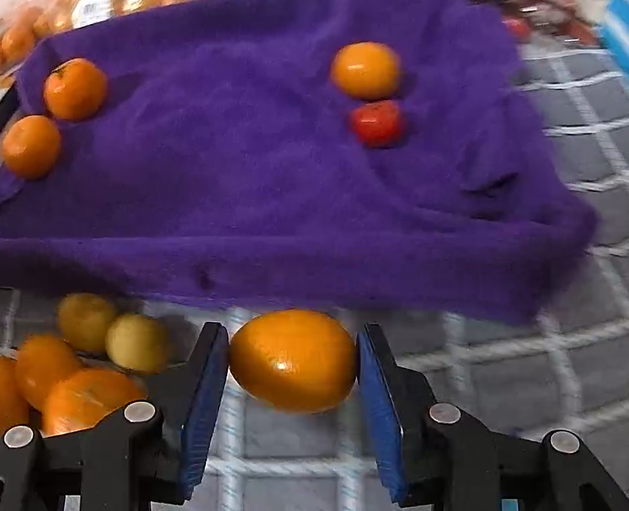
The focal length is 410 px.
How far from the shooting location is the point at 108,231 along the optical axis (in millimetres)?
185

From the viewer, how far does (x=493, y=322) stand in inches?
5.85

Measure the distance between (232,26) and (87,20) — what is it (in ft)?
0.553

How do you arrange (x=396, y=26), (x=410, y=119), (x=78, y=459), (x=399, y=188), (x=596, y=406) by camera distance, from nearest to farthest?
(x=78, y=459) < (x=596, y=406) < (x=399, y=188) < (x=410, y=119) < (x=396, y=26)

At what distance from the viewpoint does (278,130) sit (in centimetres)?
20.7

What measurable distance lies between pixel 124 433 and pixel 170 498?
0.051 feet

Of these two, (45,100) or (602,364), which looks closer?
(602,364)

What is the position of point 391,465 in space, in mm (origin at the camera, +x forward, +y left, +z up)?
(73, -15, -41)

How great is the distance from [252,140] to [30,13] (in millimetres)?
360

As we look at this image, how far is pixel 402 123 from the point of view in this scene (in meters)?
0.184

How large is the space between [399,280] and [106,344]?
0.380 feet

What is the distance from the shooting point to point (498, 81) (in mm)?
174

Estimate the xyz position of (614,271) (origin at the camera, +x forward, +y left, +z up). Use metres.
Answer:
(0.151, -0.137, -0.010)

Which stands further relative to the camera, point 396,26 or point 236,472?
point 396,26

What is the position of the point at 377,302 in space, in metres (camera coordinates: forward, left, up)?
(0.152, -0.024, -0.018)

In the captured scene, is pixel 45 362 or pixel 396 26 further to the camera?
pixel 396 26

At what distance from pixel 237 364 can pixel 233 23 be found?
236 millimetres

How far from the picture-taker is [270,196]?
187mm

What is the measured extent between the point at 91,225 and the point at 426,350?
0.552 feet

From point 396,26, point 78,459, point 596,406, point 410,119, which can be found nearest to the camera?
point 78,459

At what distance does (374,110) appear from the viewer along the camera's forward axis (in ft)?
0.602

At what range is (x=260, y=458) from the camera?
134 millimetres

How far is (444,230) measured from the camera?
15.8 cm
